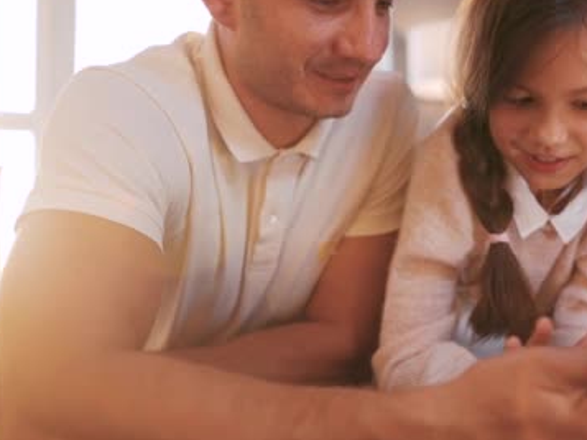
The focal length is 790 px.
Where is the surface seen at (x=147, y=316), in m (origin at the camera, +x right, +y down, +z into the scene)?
(-0.14, 0.09, 0.78)

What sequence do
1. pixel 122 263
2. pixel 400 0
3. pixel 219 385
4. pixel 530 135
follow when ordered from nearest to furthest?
pixel 219 385 < pixel 122 263 < pixel 530 135 < pixel 400 0

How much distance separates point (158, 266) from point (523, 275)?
1.40ft

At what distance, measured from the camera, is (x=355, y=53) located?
0.83 m

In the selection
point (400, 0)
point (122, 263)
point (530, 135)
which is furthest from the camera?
point (400, 0)

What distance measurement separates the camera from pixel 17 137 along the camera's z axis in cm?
421

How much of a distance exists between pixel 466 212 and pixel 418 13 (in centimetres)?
363

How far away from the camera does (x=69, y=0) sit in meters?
4.23

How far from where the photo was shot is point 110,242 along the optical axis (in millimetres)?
705

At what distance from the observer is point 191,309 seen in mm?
970

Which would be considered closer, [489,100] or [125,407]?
[125,407]

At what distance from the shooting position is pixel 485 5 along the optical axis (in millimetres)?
891

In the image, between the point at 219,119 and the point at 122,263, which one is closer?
the point at 122,263

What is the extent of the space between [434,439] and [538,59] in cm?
47

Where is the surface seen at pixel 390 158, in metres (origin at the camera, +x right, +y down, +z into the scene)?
(0.13, -0.08, 1.01)

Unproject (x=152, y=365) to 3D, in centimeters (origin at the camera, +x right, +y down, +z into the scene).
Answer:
(-10, 10, 57)

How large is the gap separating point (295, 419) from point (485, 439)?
0.42ft

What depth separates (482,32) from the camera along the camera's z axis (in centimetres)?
89

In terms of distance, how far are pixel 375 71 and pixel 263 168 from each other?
271 mm

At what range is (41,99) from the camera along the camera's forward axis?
4210 millimetres

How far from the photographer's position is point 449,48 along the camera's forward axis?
987mm

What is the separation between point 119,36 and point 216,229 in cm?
354

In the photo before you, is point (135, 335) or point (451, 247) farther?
point (451, 247)
